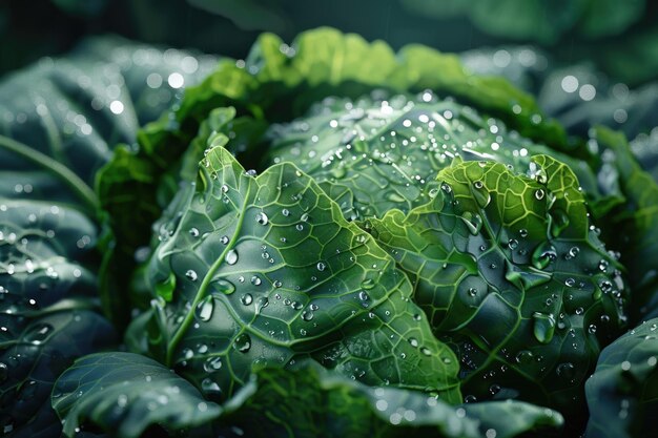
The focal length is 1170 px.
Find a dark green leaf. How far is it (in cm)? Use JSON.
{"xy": [511, 279], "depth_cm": 45.2}
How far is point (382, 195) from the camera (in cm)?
47.4
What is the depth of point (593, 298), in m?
0.47
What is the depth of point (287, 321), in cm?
44.1
